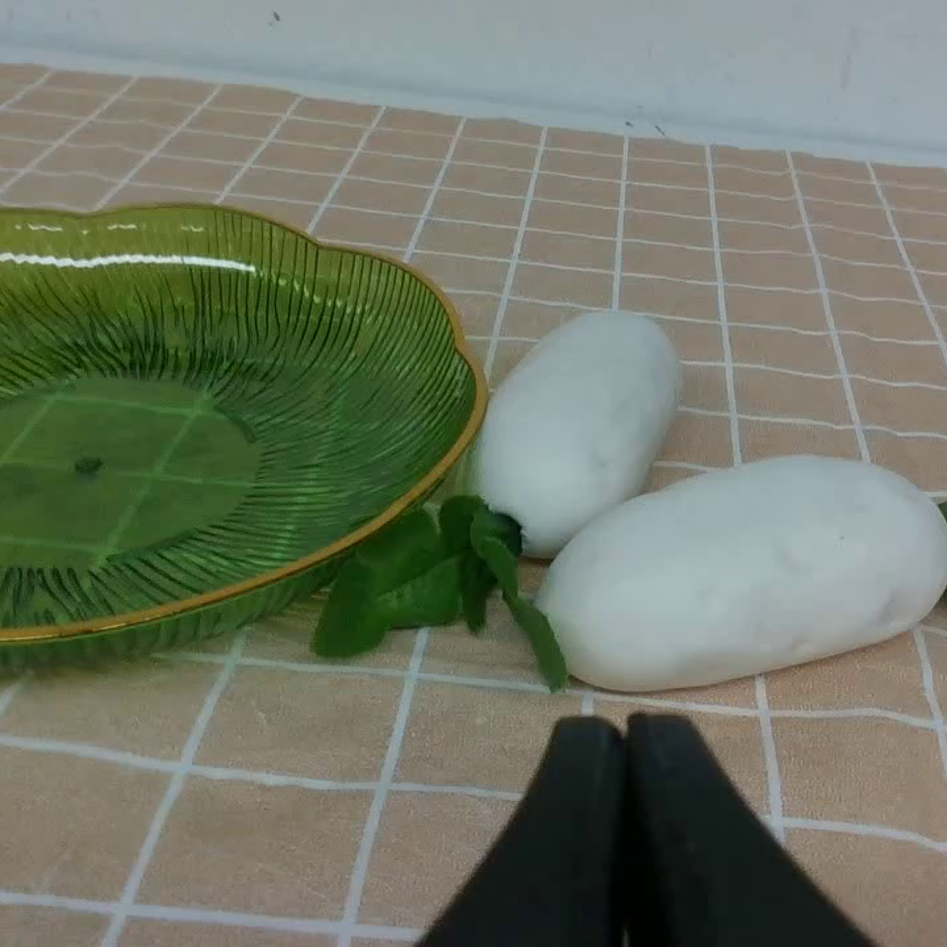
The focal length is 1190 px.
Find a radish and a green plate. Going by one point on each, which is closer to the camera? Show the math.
Radish: pixel (762, 567), depth ≈ 29.6 cm
Green plate: pixel (78, 418), depth ≈ 37.9 cm
Depths: 29.6 < 37.9
Closer to the camera: radish
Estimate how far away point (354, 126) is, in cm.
58.5
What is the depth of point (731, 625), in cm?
29.3
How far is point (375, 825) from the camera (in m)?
0.266
